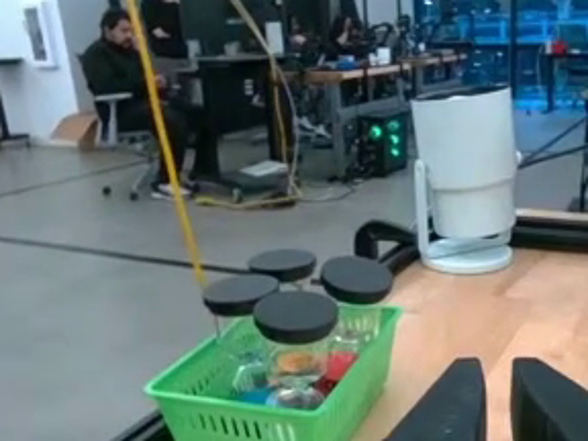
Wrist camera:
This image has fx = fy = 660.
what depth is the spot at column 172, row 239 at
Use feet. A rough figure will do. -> roughly 12 feet
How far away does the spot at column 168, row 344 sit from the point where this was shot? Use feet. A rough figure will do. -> roughly 8 feet
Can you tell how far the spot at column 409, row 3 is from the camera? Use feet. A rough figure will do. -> roughly 17 feet
